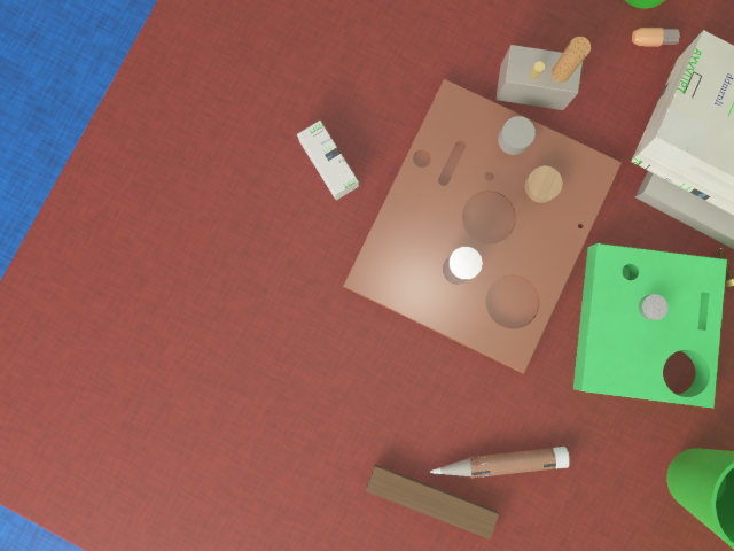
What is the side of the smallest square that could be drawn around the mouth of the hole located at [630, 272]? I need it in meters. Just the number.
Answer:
0.014
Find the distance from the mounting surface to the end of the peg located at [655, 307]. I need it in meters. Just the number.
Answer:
0.010
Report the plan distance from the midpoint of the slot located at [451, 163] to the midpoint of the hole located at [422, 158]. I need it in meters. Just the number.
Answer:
0.027
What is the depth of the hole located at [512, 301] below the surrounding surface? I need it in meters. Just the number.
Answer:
0.006
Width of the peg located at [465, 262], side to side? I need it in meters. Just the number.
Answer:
0.026
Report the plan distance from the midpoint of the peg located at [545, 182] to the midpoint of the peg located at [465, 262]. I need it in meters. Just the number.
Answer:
0.107
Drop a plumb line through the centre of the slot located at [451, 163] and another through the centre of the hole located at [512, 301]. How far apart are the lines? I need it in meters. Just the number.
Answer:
0.134
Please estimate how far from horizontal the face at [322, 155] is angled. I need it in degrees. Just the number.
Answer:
0
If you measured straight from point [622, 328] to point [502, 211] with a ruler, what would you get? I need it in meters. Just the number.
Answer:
0.144
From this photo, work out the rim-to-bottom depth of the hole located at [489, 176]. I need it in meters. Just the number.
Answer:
0.004
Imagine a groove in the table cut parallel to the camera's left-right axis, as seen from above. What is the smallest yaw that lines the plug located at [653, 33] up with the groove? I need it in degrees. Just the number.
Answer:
0
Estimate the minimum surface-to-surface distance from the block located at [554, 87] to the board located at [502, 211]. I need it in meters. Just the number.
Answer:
0.006
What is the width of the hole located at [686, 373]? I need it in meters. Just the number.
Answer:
0.040
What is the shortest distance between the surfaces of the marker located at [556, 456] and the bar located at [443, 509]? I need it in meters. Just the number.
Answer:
0.011
